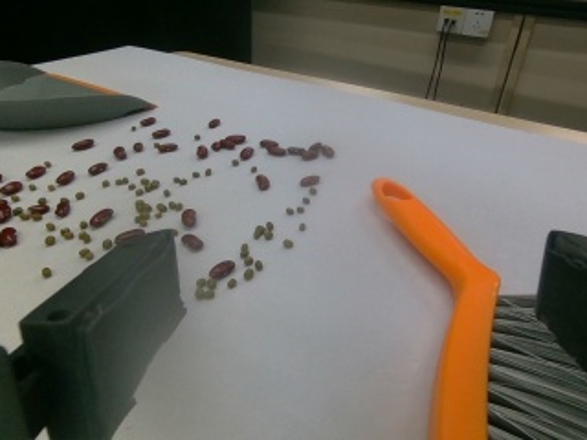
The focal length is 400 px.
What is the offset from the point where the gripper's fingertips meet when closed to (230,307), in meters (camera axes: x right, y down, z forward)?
(-0.045, 0.034, 0.074)

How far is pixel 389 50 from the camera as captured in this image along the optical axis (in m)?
1.431

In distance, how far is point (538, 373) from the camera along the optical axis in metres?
0.150

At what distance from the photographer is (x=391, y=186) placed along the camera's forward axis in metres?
0.255

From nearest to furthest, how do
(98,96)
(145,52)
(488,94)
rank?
1. (98,96)
2. (145,52)
3. (488,94)

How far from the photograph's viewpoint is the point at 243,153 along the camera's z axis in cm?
31.6

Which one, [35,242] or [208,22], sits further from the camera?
[208,22]

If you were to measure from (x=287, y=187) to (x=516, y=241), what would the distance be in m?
0.149

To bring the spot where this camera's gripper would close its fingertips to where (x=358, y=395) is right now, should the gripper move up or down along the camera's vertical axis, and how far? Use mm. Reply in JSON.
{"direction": "down", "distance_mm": 60}

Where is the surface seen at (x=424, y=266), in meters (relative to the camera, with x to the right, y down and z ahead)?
(0.070, 0.025, 0.207)

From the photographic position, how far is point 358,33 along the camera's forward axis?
146.2 centimetres

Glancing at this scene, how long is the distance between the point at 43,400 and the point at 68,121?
1.176 feet

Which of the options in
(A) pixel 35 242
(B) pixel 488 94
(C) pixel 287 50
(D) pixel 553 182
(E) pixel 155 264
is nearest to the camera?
(E) pixel 155 264

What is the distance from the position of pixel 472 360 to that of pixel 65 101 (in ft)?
1.189

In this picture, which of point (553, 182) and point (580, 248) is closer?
point (580, 248)

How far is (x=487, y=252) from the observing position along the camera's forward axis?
8.62 inches

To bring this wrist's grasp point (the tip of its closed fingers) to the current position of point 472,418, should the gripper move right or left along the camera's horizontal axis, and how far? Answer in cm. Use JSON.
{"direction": "right", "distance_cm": 4.4}

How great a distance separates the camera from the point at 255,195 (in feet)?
0.885

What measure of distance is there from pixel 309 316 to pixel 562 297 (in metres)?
0.120

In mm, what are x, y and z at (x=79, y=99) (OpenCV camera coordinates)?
(-183, -103, 354)

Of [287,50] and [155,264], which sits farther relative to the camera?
[287,50]

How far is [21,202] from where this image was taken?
26.2 centimetres

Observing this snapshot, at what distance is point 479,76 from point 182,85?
3.880 ft

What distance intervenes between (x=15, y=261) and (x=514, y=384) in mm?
241

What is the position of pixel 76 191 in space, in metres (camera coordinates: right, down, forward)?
(-0.143, -0.019, 0.272)

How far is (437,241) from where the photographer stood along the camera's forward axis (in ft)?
0.681

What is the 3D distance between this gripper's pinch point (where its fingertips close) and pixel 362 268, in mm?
99
